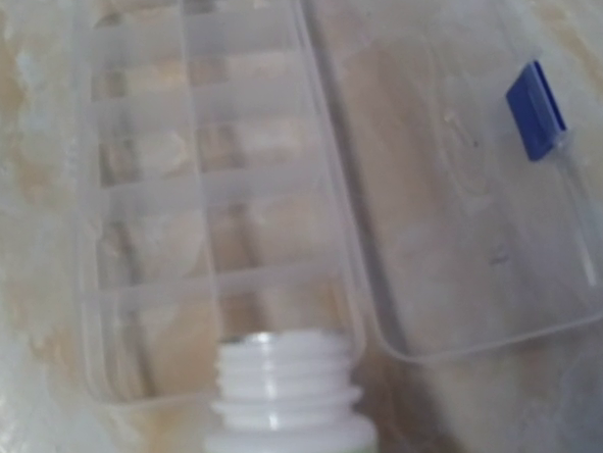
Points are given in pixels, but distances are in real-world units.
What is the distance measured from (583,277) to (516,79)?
6.4 cm

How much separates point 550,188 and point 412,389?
0.08 metres

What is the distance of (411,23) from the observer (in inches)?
6.65

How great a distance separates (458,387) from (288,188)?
0.07 metres

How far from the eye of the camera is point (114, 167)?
0.14m

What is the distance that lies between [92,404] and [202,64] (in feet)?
0.34

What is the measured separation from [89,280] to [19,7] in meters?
0.10

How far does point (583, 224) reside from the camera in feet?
0.49

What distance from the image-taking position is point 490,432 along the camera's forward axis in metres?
0.12

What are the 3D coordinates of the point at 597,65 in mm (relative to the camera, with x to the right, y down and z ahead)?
(108, -59, 172)

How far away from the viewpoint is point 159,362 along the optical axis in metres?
0.12

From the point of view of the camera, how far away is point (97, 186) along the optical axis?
0.14m

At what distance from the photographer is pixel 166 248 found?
0.441 ft

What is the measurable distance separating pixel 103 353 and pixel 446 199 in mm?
102

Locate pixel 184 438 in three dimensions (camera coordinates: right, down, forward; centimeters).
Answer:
(-2.8, 5.1, 11.8)

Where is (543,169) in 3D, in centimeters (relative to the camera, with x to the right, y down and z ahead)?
(7.5, -1.8, 15.3)

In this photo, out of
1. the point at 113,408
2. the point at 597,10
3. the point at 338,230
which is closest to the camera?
the point at 113,408

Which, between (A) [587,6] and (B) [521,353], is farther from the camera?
(A) [587,6]

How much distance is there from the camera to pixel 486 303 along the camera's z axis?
0.449 ft

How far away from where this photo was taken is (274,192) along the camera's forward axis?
0.14 m

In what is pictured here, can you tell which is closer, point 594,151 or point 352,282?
point 352,282

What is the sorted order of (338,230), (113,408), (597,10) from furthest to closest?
(597,10) → (338,230) → (113,408)
